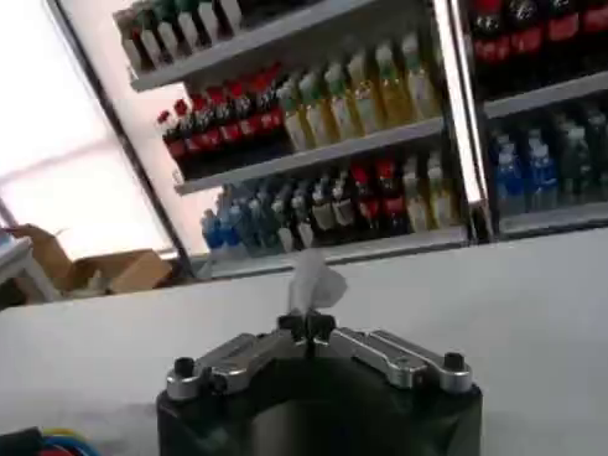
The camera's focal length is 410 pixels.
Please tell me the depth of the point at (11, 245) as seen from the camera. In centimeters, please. The point at (11, 245) sits about 122 centimeters away.
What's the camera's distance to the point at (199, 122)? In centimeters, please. The camera is 129 centimeters from the point at (199, 122).
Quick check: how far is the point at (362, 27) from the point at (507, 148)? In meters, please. About 0.60 meters.
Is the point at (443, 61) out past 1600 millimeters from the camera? No
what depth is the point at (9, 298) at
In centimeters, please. Somewhere near 220 centimeters.
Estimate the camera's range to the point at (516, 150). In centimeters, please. The point at (516, 150) sits about 115 centimeters away.
